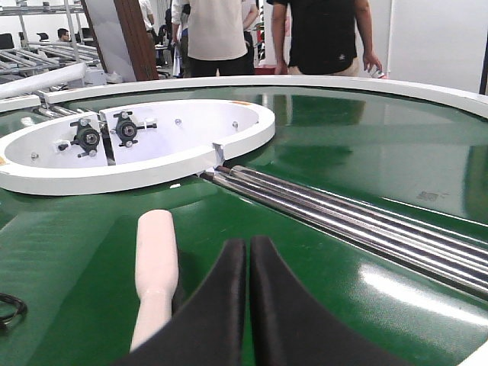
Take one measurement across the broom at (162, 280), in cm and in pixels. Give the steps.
Actual span ≈ 3.8 cm
Edges: (135, 279), (178, 282)
Span in the image = √((178 − 135)² + (282 − 279)²) = 43 px
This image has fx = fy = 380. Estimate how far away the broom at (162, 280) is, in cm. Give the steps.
Depth = focal length × actual span / span in the image = 380 × 3.8 / 43 = 33.6 cm
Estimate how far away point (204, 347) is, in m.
0.063
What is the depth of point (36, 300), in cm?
38.9
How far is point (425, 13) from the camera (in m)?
3.157
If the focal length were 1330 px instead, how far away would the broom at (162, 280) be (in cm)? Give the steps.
Depth = focal length × actual span / span in the image = 1330 × 3.8 / 43 = 117.5 cm
